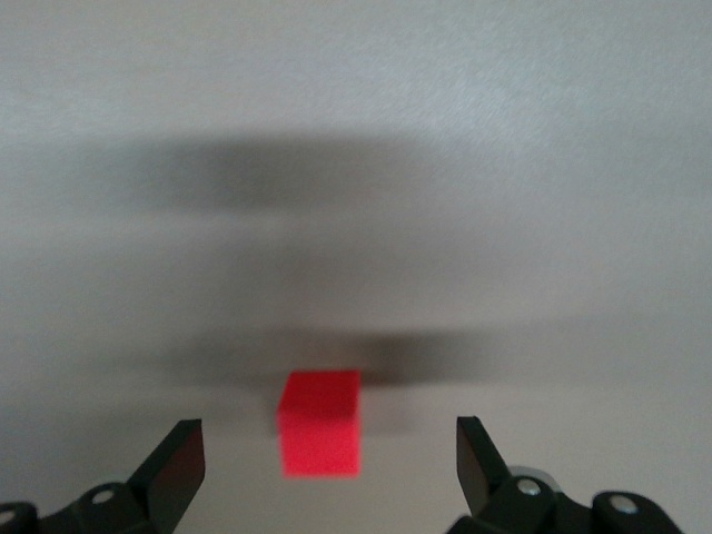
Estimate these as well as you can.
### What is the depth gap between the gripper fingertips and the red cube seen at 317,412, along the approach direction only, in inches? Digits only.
0.9

